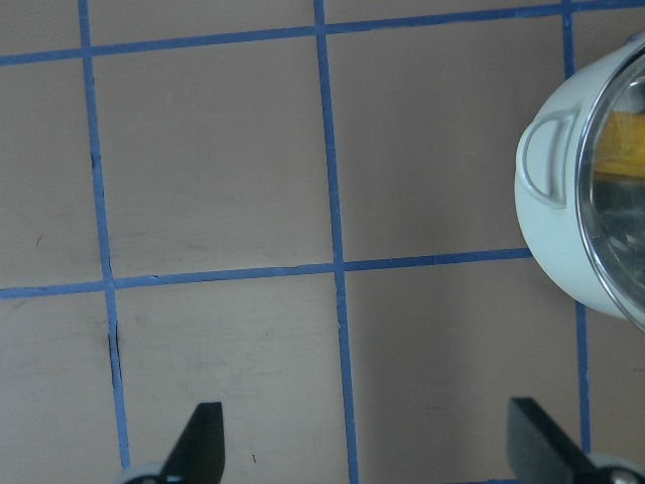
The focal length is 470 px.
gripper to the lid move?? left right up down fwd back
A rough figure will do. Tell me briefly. 228 millimeters right, 89 millimeters up and 241 millimeters forward from the fingertips.
